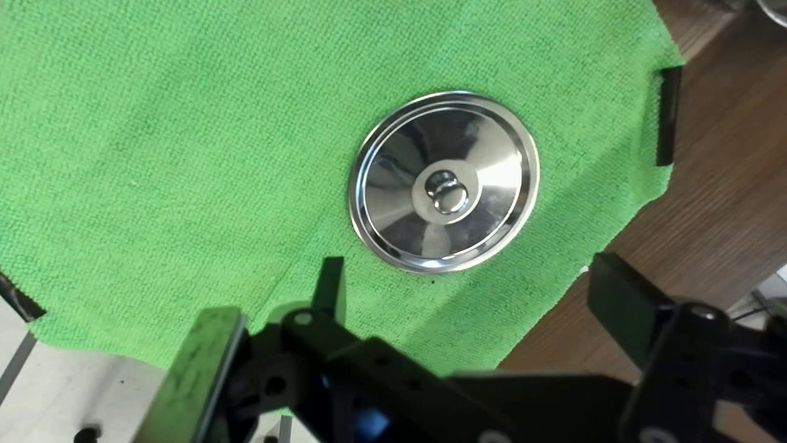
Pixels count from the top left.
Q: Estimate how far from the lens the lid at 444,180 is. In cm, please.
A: about 22.1 cm
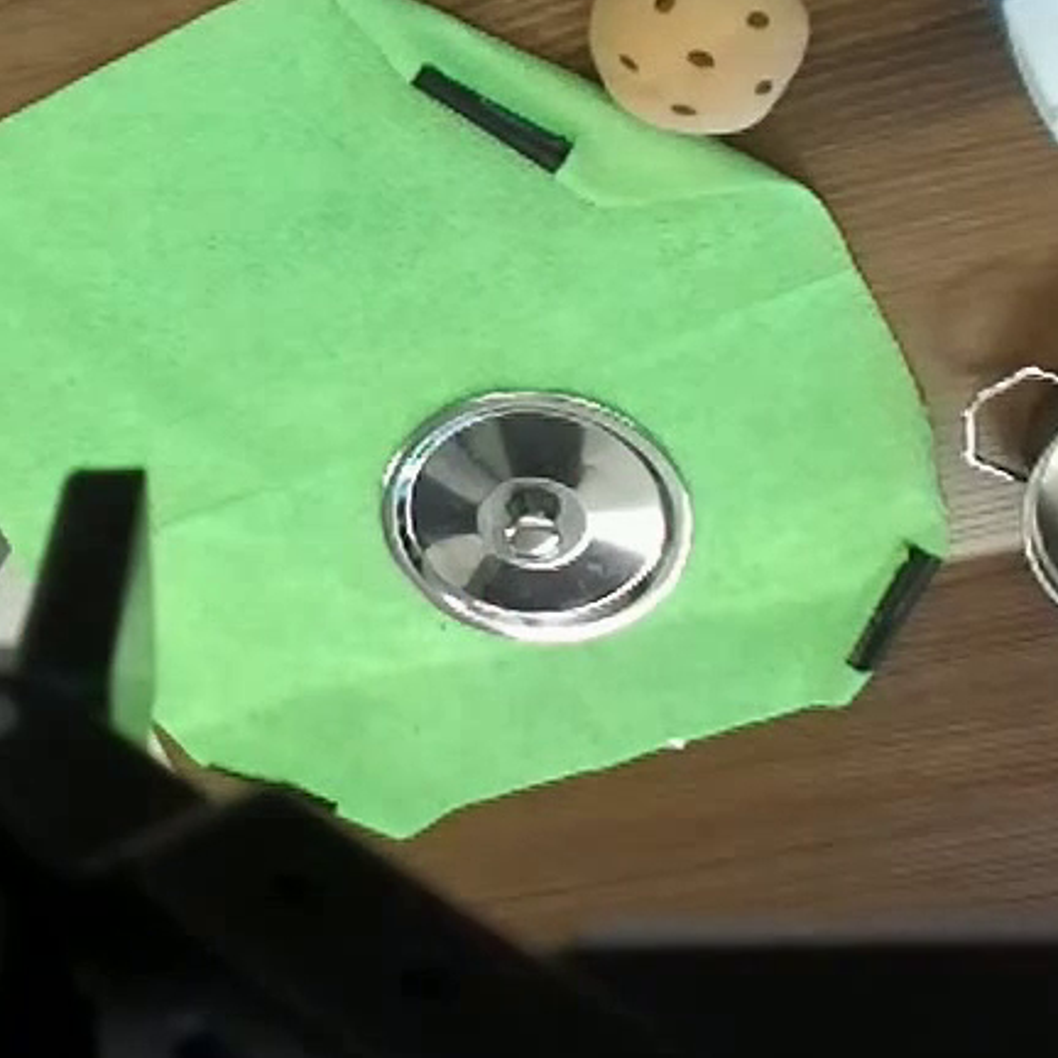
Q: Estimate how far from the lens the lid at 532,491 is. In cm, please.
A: about 56.9 cm
